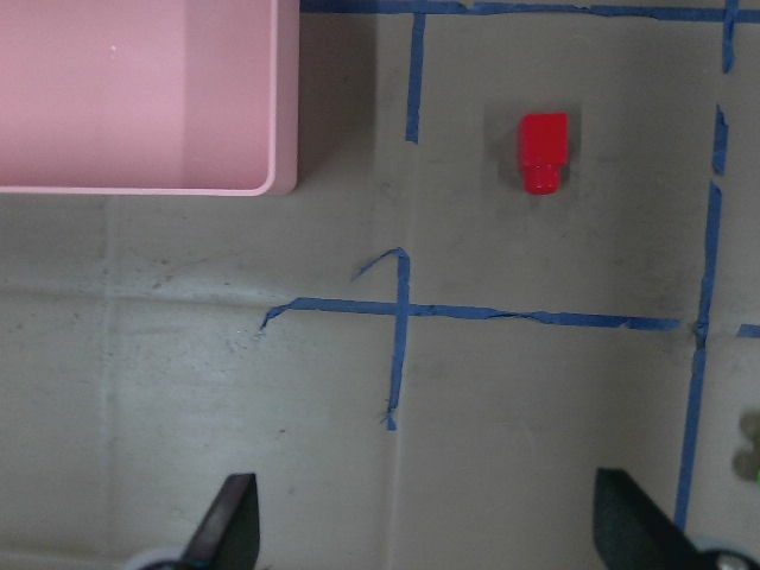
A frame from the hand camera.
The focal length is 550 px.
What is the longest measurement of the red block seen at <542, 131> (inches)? I'd put the red block seen at <542, 131> at 2 in.
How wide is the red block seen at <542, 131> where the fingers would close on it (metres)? I'd estimate 0.03 m.
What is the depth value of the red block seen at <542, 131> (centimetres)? Its depth is about 40 cm.
